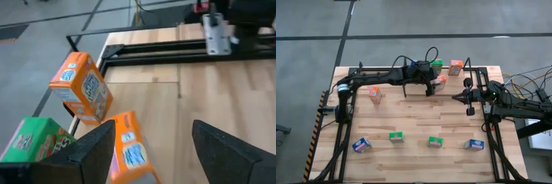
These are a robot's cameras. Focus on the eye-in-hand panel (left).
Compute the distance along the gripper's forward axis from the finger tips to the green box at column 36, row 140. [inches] 3.0 inches
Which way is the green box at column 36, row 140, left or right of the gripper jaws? left
